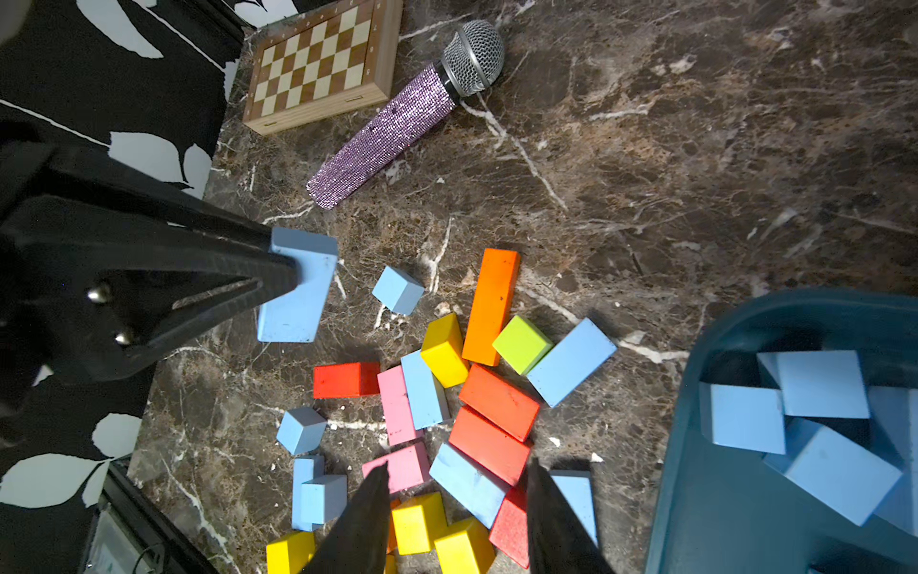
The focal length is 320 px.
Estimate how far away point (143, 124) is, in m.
0.496
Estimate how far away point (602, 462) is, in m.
0.225
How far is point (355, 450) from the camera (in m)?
0.318
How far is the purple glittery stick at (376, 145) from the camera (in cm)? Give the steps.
Real span ~ 17.9 cm
Edge pixels: (315, 202), (442, 85)
Span in pixels = sqrt((442 - 315)**2 + (202 - 85)**2) = 173 px
Distance from the camera = focal length * real span / span in pixels = 320 * 17.9 / 173 = 33.1 cm
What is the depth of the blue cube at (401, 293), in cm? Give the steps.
Real span ~ 4.1 cm
Edge pixels: (378, 280), (417, 303)
Span in pixels = sqrt((417 - 378)**2 + (303 - 280)**2) = 45 px
Distance from the camera = focal length * real span / span in pixels = 320 * 4.1 / 45 = 29.2 cm
